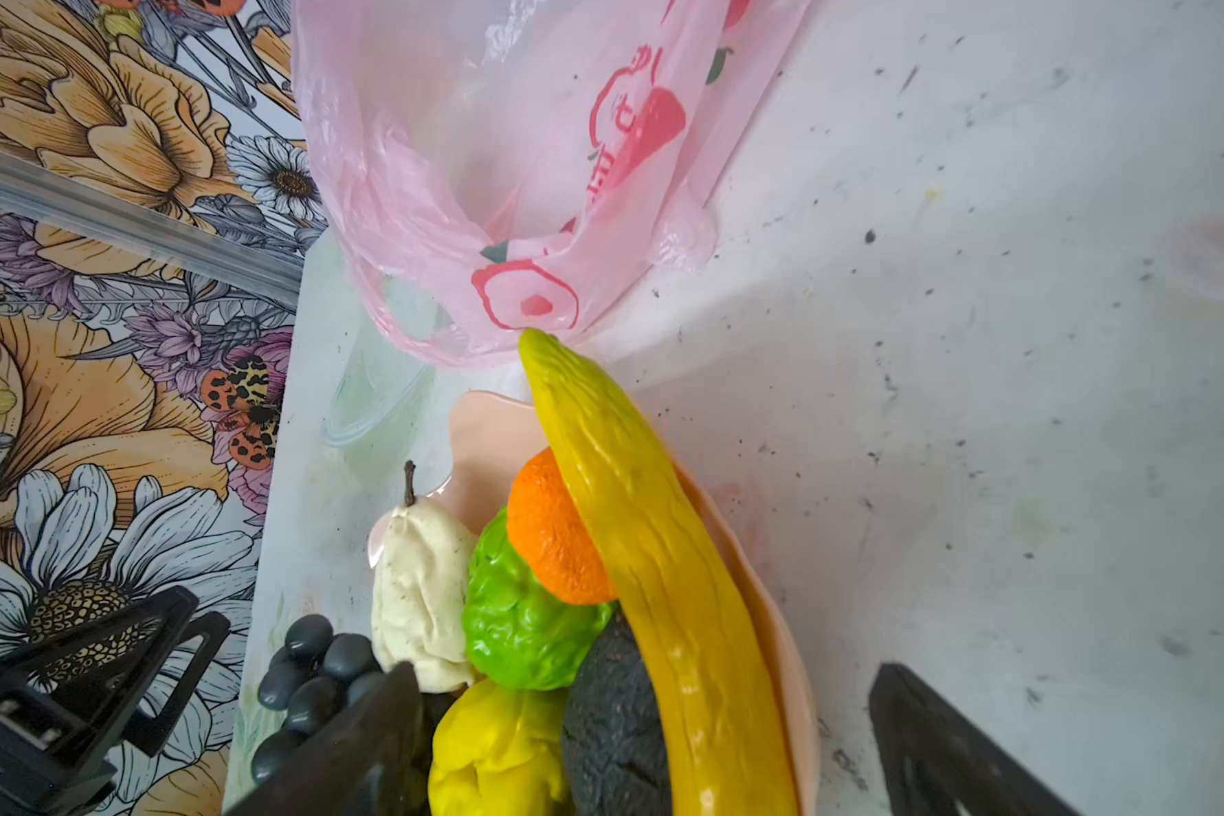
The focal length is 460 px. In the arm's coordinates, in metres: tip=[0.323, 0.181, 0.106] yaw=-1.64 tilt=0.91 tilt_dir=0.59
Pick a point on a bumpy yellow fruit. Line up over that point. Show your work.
Bumpy yellow fruit: pixel (680, 599)
Going straight down, the gripper lands at: (688, 673)
Gap right in the picture: about -0.001 m
Gap up in the picture: about 0.015 m
Picture right, in the arm's axes = (cos(yaw), sin(yaw)) = (cos(-1.64), sin(-1.64)) = (-0.069, -0.998)
Picture up, in the arm's axes = (-sin(yaw), cos(yaw)) = (0.998, -0.069)
Move = gap right * picture right + gap up * picture up = -0.001 * (-0.069, -0.998) + 0.015 * (0.998, -0.069) = (0.015, 0.000) m
Goal = tip + move = (0.323, 0.181) + (0.015, 0.000) = (0.338, 0.181) m
Distance to move = sqrt(0.015^2 + 0.000^2) = 0.015 m
Lined up already (within 0.02 m)? 0.015 < 0.02, so yes
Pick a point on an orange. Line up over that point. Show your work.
Orange: pixel (547, 531)
Going straight down, the gripper lands at: (688, 673)
Gap right in the picture: about -0.048 m
Gap up in the picture: about 0.031 m
Picture right, in the arm's axes = (cos(yaw), sin(yaw)) = (cos(-1.64), sin(-1.64)) = (-0.069, -0.998)
Picture up, in the arm's axes = (-sin(yaw), cos(yaw)) = (0.998, -0.069)
Move = gap right * picture right + gap up * picture up = -0.048 * (-0.069, -0.998) + 0.031 * (0.998, -0.069) = (0.034, 0.046) m
Goal = tip + move = (0.323, 0.181) + (0.034, 0.046) = (0.357, 0.227) m
Distance to move = sqrt(0.034^2 + 0.046^2) = 0.057 m
Lined up already (within 0.02 m)? 0.057 >= 0.02, so no
